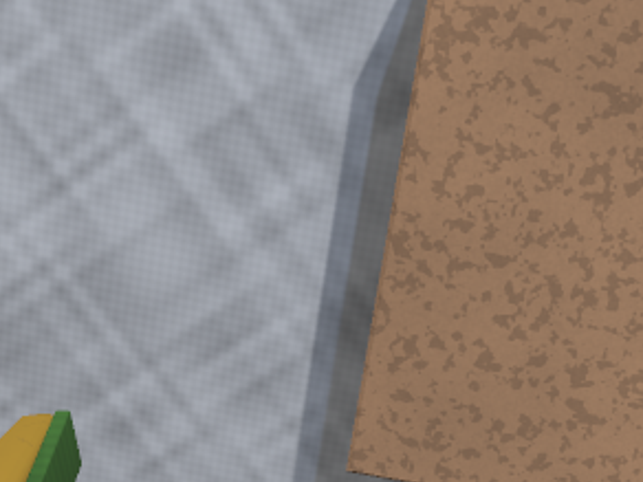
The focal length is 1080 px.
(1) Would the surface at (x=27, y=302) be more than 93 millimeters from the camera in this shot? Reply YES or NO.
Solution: YES
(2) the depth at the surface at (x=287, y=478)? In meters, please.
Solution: About 0.233 meters
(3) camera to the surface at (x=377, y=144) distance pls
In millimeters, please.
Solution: About 210 millimeters
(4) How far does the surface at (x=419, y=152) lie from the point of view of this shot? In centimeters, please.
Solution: About 17.4 centimeters
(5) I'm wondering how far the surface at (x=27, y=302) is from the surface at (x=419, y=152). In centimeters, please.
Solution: About 9.8 centimeters
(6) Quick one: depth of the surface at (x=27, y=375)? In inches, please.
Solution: About 9.2 inches
